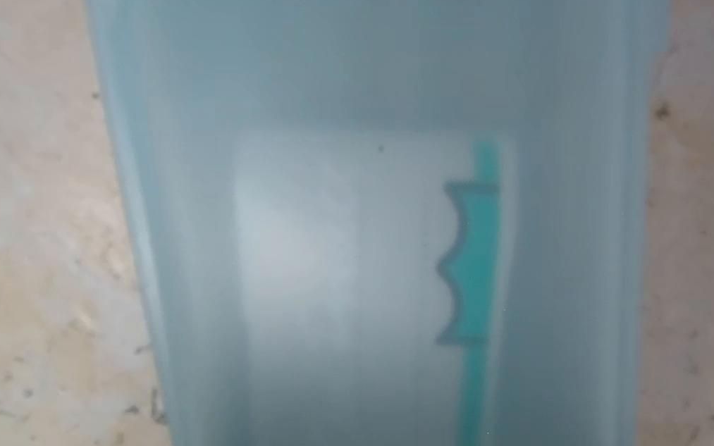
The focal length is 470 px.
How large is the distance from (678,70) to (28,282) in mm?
121

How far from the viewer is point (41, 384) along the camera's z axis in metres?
0.10

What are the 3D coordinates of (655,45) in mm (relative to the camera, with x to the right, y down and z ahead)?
(52, -29, 76)

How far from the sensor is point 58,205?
0.293ft

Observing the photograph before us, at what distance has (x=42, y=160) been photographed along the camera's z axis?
0.09 meters

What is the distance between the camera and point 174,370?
0.09 m

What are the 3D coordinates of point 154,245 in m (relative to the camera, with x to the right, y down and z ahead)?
(-0.035, 0.004, 0.089)

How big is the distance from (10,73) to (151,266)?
0.04 meters

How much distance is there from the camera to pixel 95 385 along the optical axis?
0.318 feet

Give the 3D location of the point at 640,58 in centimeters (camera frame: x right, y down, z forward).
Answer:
(5.0, -2.7, 7.6)

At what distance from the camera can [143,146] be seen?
3.38 inches

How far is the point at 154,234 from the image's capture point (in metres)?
0.09

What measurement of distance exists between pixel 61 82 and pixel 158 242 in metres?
0.03

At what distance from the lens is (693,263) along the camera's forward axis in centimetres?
8.3

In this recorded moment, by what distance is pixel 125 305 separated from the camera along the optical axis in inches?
3.65

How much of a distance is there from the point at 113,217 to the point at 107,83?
0.071 feet
